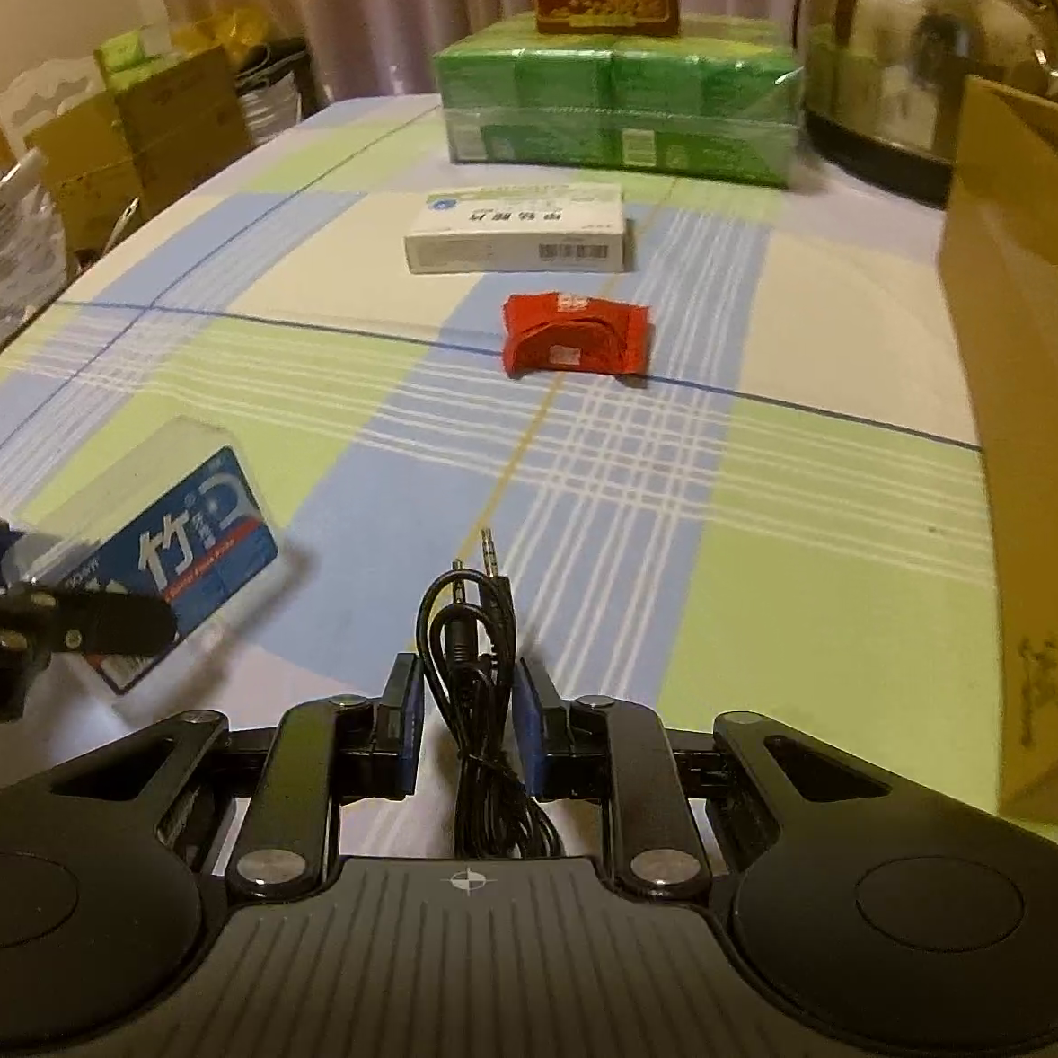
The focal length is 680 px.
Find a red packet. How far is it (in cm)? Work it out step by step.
Location: (556, 330)
Opposite edges: (507, 334), (648, 334)
Apparent size = 648 - 507 = 141 px
Physical size ≈ 6.2 cm
Distance = focal length · physical size / apparent size = 680 · 6.2 / 141 = 29.9 cm
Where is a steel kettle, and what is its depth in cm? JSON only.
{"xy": [895, 18], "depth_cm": 31.0}
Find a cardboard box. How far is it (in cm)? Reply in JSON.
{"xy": [152, 139], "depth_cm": 98.0}
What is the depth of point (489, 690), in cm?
13.7
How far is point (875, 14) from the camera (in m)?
0.320
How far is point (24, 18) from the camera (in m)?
1.082
